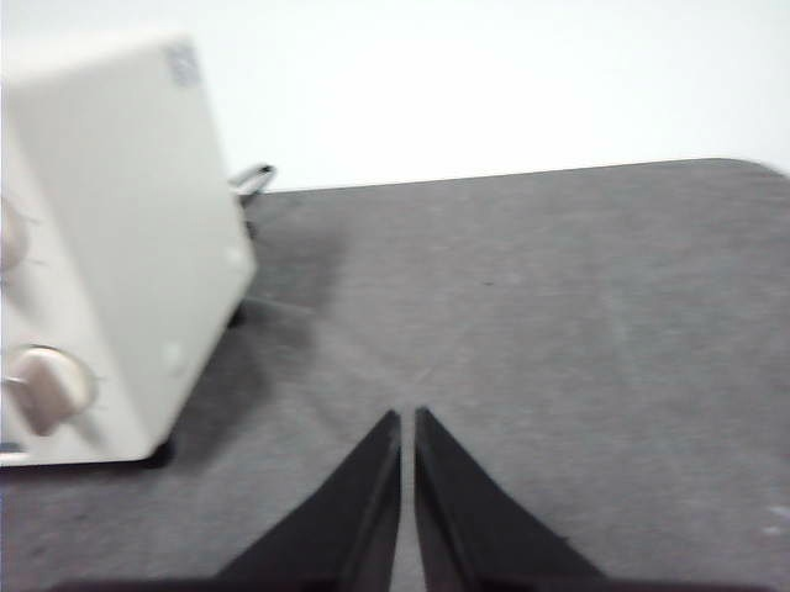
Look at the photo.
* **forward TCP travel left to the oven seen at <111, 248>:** 13cm.
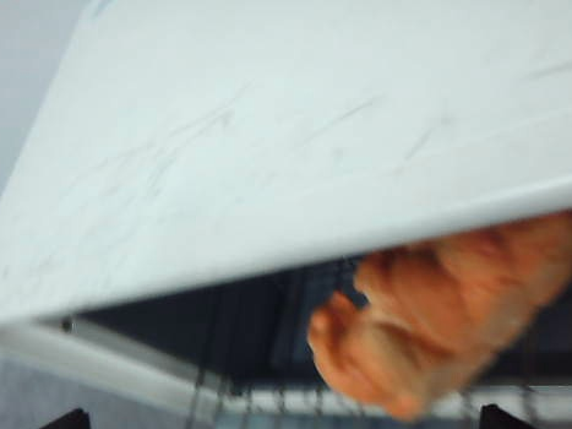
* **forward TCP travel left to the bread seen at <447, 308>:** 5cm.
